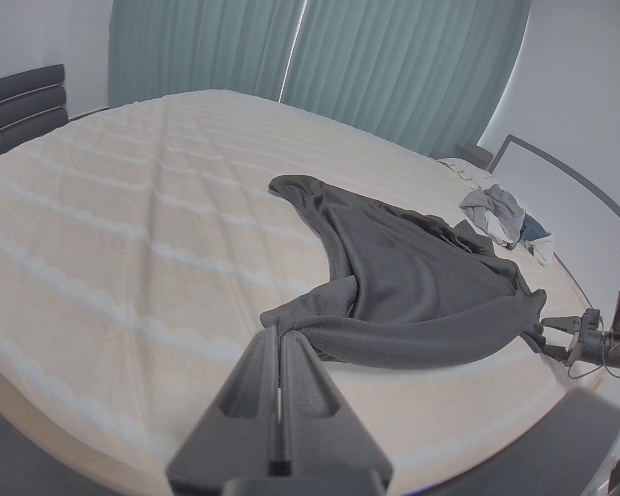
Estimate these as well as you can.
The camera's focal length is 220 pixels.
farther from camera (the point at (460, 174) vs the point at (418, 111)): The point at (418, 111)
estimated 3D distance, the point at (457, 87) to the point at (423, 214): 64 inches
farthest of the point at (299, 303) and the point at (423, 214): The point at (423, 214)
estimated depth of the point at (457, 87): 49 inches
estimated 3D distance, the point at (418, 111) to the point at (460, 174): 25 inches
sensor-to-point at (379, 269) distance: 10 inches
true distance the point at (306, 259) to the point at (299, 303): 3 inches
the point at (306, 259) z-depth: 9 inches
